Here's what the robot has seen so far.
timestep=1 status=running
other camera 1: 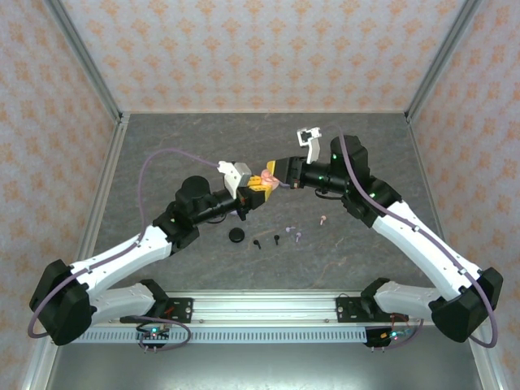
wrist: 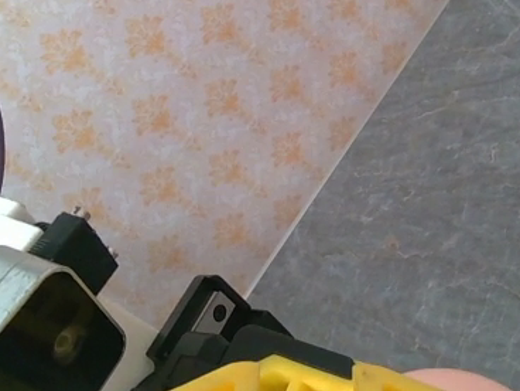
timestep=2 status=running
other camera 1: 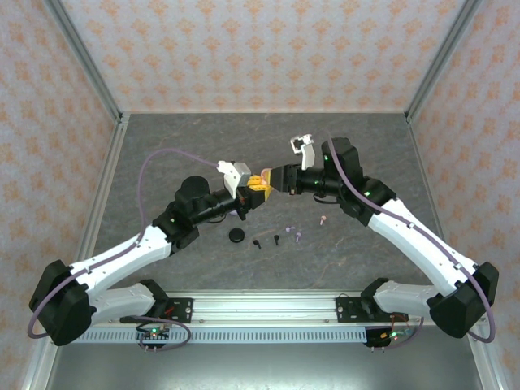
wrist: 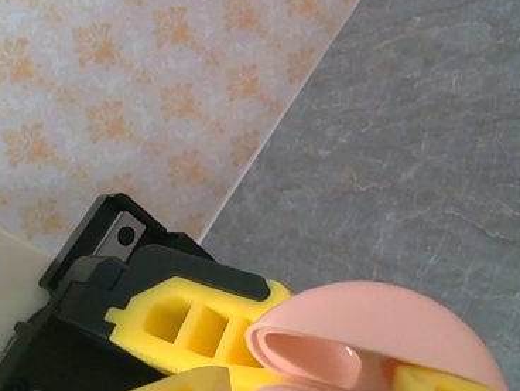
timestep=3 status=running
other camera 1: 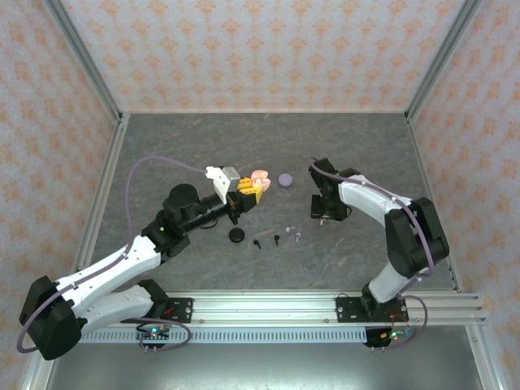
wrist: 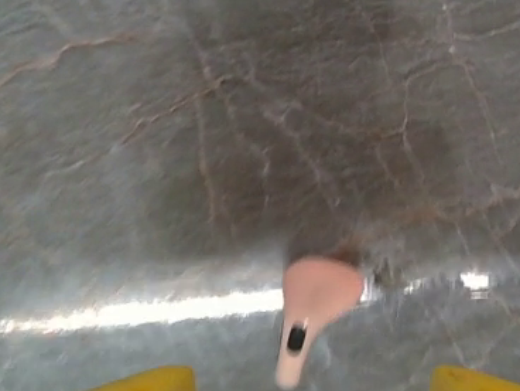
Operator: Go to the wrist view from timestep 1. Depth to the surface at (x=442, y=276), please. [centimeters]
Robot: The depth is 50.7 centimeters.
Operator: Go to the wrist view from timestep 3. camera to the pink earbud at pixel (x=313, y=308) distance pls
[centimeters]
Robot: Depth: 11.2 centimeters.
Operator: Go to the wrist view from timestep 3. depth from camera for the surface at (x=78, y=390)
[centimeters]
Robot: Estimated at 13.3 centimeters.
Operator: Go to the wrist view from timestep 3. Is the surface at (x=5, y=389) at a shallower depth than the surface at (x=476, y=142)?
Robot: no
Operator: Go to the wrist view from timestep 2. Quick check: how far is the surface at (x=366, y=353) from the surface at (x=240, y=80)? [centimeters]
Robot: ~69.9 centimeters
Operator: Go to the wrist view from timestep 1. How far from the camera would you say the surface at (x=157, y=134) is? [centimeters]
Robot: Roughly 72.1 centimeters.
